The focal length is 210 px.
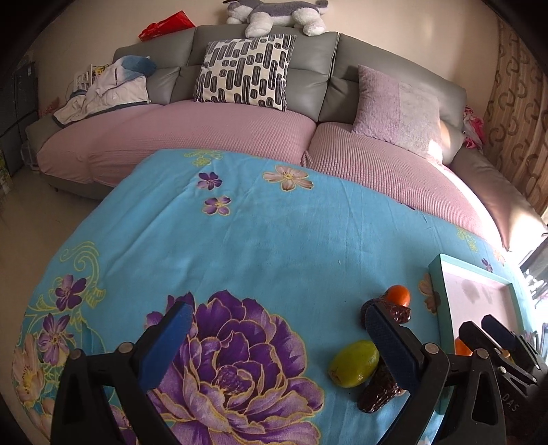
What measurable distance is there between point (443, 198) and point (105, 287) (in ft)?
2.368

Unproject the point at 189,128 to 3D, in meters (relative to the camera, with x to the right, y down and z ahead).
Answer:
(-0.248, -0.315, 0.490)

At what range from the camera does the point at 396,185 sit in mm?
438

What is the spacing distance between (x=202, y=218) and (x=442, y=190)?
2.065 ft

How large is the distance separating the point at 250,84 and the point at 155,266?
2.477ft

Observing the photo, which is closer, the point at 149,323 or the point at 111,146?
the point at 149,323

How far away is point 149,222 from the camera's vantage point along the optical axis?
244 mm

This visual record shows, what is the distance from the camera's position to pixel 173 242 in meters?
0.233

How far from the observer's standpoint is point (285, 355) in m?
0.171

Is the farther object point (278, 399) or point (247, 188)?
point (247, 188)

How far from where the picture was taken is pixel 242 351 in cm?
16.8

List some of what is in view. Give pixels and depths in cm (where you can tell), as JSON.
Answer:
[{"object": "grey sofa", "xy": [308, 68], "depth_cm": 72.9}, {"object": "curtain", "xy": [514, 120]}, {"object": "green fruit", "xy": [355, 364], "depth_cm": 14.6}, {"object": "orange", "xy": [398, 296], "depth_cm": 20.2}]

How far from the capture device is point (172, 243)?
0.232 m

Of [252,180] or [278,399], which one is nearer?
[278,399]

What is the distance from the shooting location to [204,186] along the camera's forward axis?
312 millimetres

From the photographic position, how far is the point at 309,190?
1.140ft

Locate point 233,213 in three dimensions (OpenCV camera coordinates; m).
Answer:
(-0.060, -0.038, 0.282)

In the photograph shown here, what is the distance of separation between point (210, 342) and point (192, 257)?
0.327 ft
